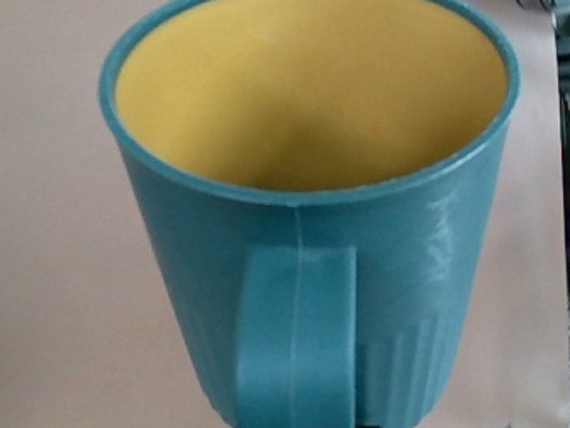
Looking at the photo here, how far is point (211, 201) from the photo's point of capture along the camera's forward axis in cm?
10.6

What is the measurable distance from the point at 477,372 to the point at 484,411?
79 millimetres

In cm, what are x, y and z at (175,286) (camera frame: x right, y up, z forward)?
(-2.1, -1.4, 13.4)

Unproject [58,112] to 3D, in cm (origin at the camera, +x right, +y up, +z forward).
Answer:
(-15.0, 6.7, 45.6)

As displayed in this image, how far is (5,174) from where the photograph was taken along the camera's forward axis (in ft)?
1.394

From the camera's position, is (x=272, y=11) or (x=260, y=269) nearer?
(x=260, y=269)

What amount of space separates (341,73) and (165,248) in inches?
2.59

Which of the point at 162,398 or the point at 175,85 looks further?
the point at 162,398

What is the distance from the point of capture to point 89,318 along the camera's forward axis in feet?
1.543

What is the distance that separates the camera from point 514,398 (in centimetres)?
129.5

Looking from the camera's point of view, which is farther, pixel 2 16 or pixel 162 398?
pixel 162 398

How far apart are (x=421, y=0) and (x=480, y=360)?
1.083 m

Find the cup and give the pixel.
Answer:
(309, 192)

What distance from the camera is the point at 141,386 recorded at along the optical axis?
506mm

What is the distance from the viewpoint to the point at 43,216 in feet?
1.458

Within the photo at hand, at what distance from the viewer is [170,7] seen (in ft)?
0.470

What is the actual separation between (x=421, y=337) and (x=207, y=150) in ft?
0.229

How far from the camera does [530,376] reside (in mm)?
1398
